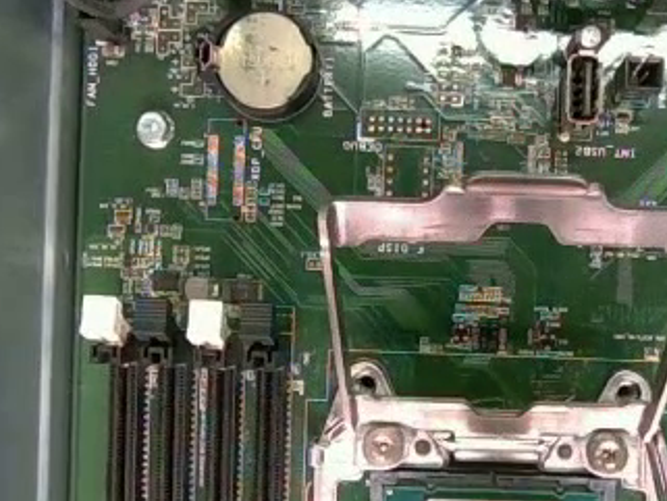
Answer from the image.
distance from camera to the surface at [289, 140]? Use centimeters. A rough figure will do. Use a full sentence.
Looking through the camera, the surface at [289, 140] is about 18 cm away.
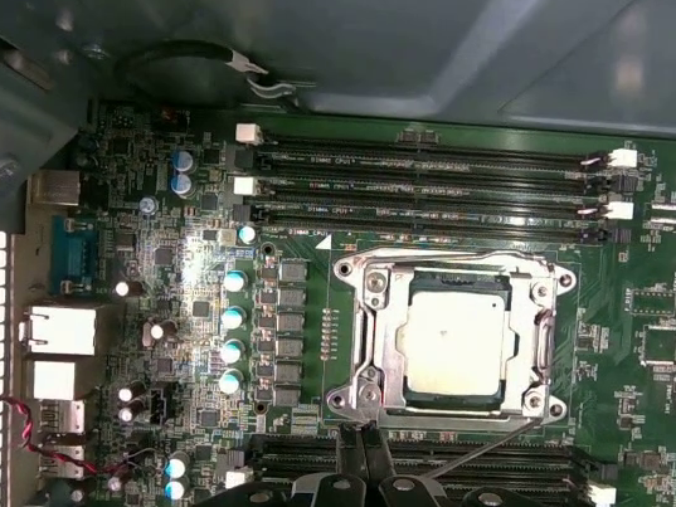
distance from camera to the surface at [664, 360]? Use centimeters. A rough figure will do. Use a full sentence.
Looking through the camera, the surface at [664, 360] is about 22 cm away.
